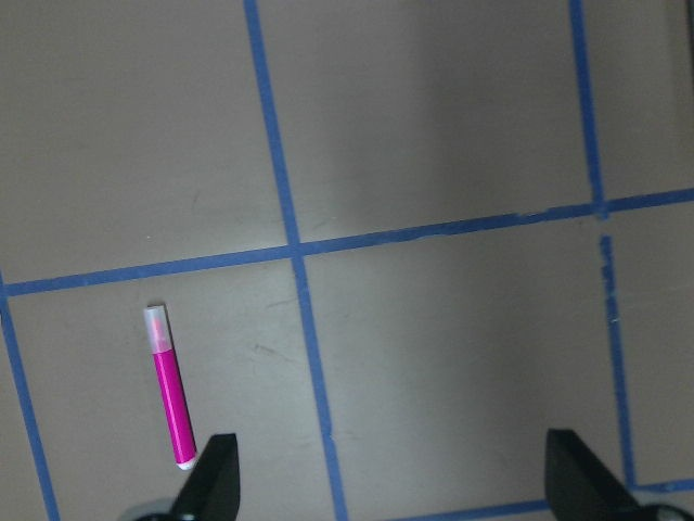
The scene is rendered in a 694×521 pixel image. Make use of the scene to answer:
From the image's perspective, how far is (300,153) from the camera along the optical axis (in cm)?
39.0

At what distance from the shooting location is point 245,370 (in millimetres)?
422

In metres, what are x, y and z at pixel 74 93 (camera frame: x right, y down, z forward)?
(-0.214, -0.126, 0.384)

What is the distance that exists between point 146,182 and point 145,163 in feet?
0.049

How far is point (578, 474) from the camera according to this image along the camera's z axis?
0.382 feet

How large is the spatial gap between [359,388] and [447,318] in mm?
93

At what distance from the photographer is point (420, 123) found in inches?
15.14

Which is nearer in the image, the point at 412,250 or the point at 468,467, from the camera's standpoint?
the point at 412,250

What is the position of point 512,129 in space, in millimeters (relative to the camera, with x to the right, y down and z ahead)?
(119, -98, 384)

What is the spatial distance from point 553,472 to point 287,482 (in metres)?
0.355

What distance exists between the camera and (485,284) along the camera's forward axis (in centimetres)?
40.6

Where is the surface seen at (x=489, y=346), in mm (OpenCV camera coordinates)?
(110, 71, 416)

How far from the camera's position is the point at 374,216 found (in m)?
0.398

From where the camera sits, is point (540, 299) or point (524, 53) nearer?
point (524, 53)

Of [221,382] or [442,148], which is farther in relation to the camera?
[221,382]

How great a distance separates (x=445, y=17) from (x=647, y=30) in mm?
149

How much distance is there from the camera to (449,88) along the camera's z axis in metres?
0.379

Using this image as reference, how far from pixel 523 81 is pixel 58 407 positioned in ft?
1.517

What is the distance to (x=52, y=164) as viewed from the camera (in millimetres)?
395

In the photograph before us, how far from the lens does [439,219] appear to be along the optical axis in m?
0.398

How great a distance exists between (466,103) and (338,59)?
101 millimetres
